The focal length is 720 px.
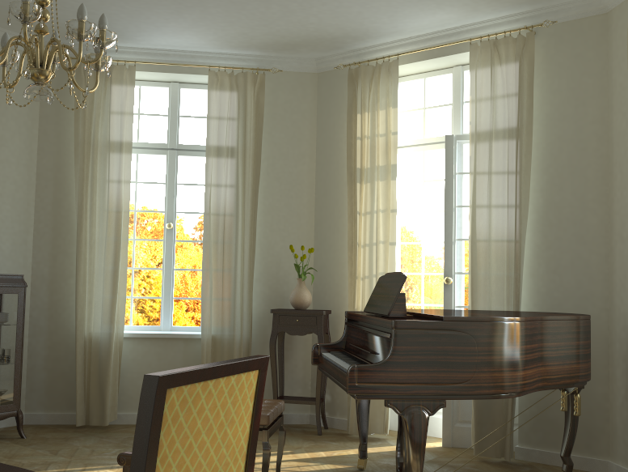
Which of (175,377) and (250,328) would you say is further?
(250,328)

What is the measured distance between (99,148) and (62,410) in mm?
2486

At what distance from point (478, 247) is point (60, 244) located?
3872 millimetres

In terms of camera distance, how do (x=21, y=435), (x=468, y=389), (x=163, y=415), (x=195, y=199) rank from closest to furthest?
(x=163, y=415) < (x=468, y=389) < (x=21, y=435) < (x=195, y=199)

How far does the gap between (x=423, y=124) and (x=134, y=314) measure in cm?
340

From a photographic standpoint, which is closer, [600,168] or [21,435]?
[600,168]

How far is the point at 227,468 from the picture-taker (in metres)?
2.27

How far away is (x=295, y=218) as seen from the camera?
23.4ft

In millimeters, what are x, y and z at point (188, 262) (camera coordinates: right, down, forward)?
(-1272, 271, 7264)

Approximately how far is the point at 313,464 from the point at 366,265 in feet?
6.19

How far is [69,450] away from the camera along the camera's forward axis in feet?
18.5

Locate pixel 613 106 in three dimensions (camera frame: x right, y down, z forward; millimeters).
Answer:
(2257, -976, 5435)

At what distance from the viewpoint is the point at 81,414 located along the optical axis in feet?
21.4

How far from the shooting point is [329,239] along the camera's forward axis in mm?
7018

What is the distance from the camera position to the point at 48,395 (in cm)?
669

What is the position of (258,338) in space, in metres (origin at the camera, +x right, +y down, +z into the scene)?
(-0.54, 0.99, 6.99)

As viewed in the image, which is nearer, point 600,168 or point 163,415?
point 163,415

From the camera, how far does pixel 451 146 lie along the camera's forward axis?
6.29 metres

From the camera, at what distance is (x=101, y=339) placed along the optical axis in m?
6.56

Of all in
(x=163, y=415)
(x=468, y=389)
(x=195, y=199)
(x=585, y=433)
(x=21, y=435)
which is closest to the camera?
(x=163, y=415)

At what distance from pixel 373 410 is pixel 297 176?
238 centimetres

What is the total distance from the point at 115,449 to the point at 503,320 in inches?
133

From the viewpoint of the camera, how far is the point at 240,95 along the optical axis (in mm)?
6946
